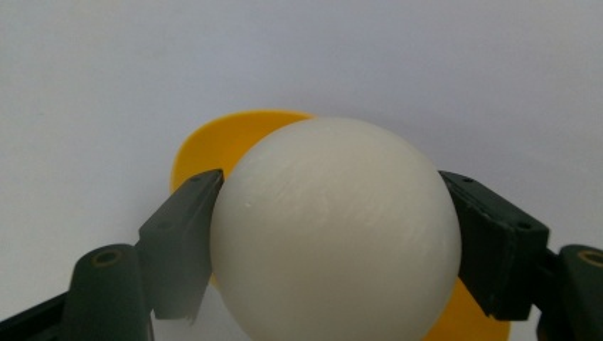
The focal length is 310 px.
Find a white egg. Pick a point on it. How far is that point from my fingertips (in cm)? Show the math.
Where the fingertips would meet: pixel (325, 188), depth ≈ 11.2 cm
White egg: pixel (336, 235), depth ≈ 7.0 cm
Forward = object depth − fingertip depth = 7.0 − 11.2 = -4.2 cm
Right of the fingertips ≈ -0.1 cm
Down from the fingertips ≈ 0.8 cm
Straight-line distance = √(forward² + right² + down²) = √((-4.2)² + (-0.1)² + 0.8²) = 4.3 cm
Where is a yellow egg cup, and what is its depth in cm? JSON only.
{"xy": [218, 144], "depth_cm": 12.9}
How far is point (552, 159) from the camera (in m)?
0.156
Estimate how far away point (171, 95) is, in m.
0.195
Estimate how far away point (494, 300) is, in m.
0.070
